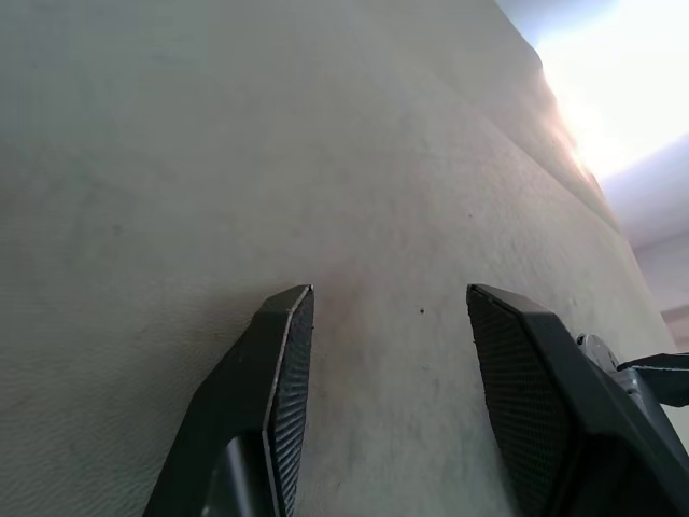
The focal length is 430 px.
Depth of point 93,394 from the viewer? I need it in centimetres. Roughly 7.4 centimetres
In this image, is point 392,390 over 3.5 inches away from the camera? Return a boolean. True
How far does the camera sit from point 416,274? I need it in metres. Roughly 0.160 metres
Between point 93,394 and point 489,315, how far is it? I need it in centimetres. Roughly 7.8 centimetres
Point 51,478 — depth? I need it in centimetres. Roughly 6.5 centimetres
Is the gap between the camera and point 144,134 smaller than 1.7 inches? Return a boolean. False
